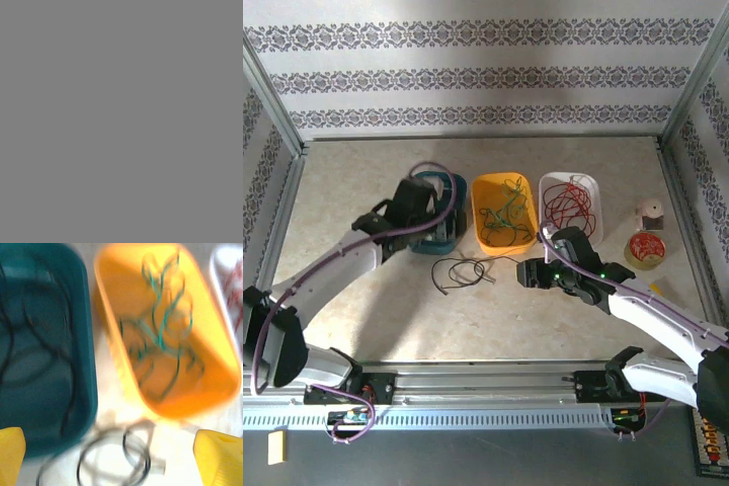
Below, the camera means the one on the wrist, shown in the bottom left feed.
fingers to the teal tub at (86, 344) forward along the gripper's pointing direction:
6 inches
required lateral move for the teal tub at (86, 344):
left
